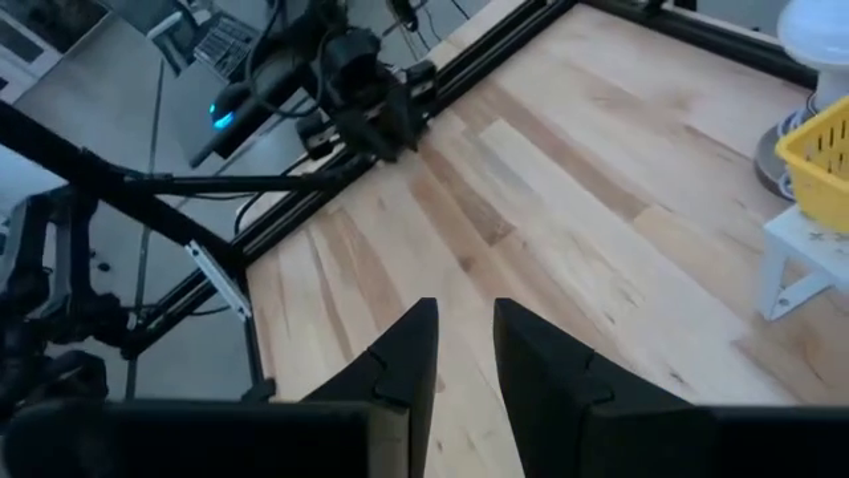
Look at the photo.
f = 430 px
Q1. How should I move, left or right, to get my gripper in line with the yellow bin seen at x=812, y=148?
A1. Right

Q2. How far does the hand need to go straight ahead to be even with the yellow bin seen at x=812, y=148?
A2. 0.14 m

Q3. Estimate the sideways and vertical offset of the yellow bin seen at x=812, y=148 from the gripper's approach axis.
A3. 0.20 m to the right and 0.02 m up

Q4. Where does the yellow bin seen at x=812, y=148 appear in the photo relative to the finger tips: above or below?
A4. Above

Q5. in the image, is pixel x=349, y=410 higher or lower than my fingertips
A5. Lower

